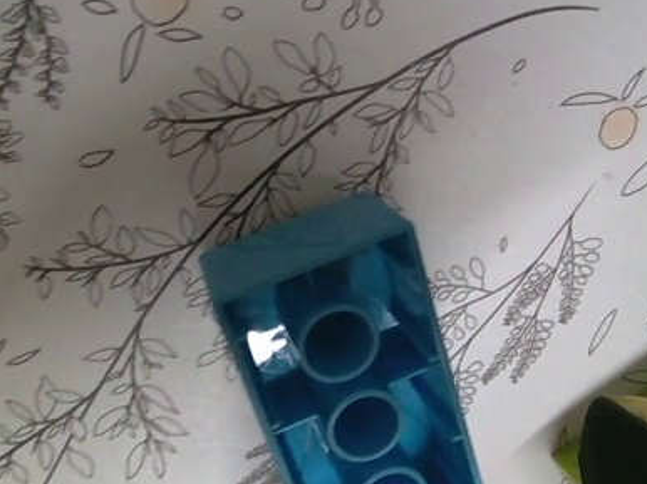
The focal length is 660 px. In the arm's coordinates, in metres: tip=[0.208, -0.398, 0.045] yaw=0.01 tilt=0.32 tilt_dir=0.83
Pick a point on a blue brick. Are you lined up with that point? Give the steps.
Blue brick: pixel (354, 414)
Going straight down, the gripper lands at: (271, 397)
Error right in the picture: about 0.015 m
Error up in the picture: about -0.006 m
Picture right, in the arm's axes = (cos(yaw), sin(yaw)) = (cos(0.01), sin(0.01)) = (1.000, 0.010)
Picture up, in the arm's axes = (-sin(yaw), cos(yaw)) = (-0.010, 1.000)
Move = error right * picture right + error up * picture up = 0.015 * (1.000, 0.010) + (-0.006) * (-0.010, 1.000) = (0.015, -0.006) m
Target = tip + move = (0.208, -0.398) + (0.015, -0.006) = (0.223, -0.404) m
Length of the move = sqrt(0.015^2 + (-0.006)^2) = 0.016 m
Lined up (within 0.02 m)? 0.016 < 0.02, so yes
